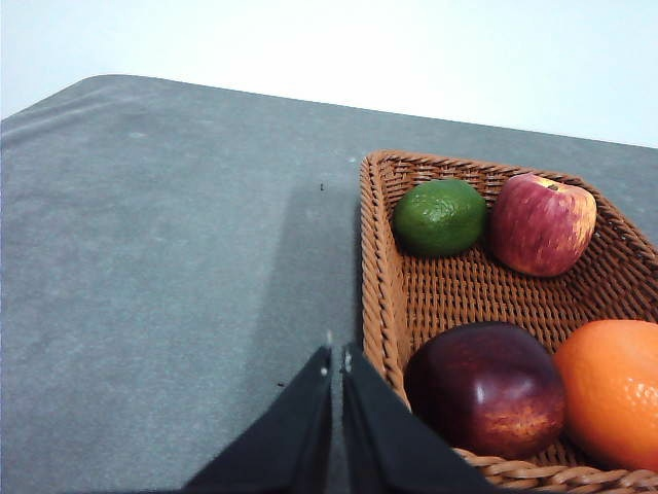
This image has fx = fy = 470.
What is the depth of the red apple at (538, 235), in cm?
34.0
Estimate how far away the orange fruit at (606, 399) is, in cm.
22.0
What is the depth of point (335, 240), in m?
0.39
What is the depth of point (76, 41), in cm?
68.1
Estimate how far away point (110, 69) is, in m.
0.70
